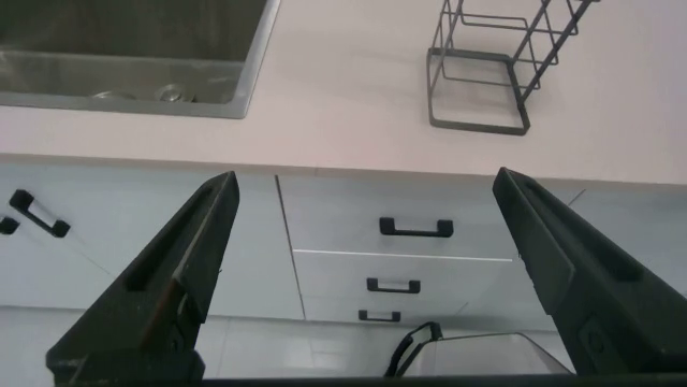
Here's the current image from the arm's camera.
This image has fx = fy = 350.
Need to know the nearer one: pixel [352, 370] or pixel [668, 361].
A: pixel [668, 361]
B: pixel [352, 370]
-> A
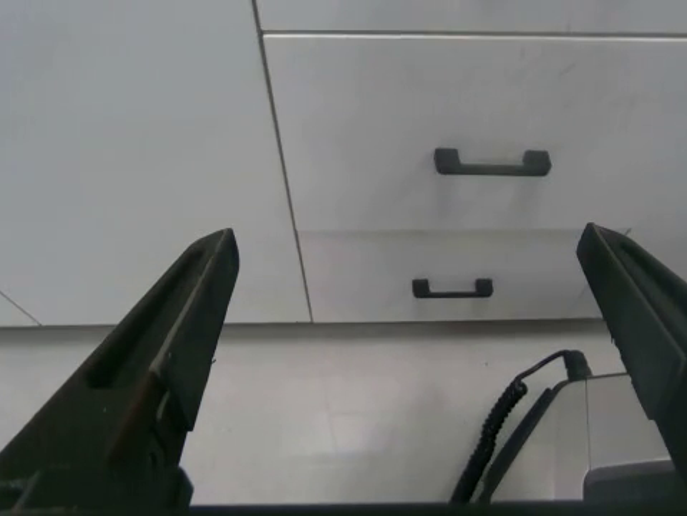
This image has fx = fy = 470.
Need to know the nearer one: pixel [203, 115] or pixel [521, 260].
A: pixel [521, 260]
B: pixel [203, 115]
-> B
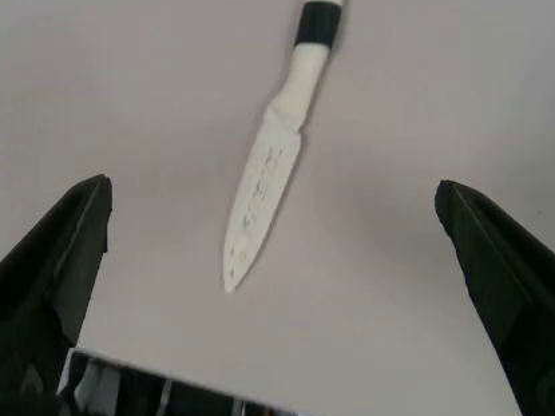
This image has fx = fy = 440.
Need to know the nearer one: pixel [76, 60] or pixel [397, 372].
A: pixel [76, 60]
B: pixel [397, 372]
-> B
